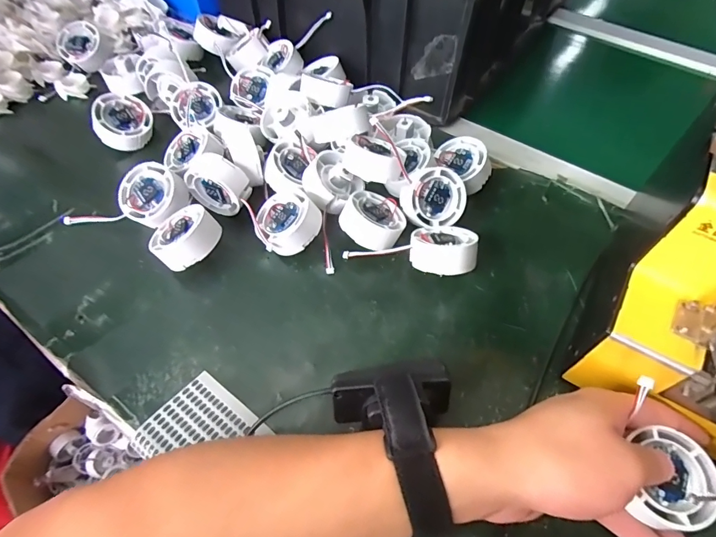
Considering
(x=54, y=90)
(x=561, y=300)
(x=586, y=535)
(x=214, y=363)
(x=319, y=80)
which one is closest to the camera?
(x=586, y=535)

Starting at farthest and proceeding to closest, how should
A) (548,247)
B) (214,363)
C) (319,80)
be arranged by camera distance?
(319,80), (548,247), (214,363)

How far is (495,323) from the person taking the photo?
33.5cm

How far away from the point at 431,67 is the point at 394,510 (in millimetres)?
403

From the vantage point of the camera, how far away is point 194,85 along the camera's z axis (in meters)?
0.449

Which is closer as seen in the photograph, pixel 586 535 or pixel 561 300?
pixel 586 535

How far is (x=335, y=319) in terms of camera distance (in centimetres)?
33.9

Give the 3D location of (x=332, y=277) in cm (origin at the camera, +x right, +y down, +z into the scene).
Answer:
(-2.2, 0.8, 36.4)

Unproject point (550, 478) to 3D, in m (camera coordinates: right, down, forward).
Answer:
(0.093, 0.102, 0.204)

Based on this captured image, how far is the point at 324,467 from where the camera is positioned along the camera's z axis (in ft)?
0.692

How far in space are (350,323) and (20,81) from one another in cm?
49.2

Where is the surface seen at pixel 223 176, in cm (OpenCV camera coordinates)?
(-11.5, -7.9, 36.2)

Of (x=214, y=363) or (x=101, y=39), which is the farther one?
(x=101, y=39)

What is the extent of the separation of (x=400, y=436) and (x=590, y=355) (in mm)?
145

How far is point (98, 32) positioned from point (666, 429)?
68.8 centimetres

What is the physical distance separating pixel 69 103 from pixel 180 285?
0.317 m

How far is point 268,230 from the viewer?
36.0cm

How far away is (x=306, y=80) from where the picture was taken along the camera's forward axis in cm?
44.1

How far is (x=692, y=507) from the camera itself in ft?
0.778

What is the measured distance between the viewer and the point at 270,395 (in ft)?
1.003

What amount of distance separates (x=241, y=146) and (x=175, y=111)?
122mm

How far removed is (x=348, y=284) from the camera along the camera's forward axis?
363 millimetres

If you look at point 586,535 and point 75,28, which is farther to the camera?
point 75,28
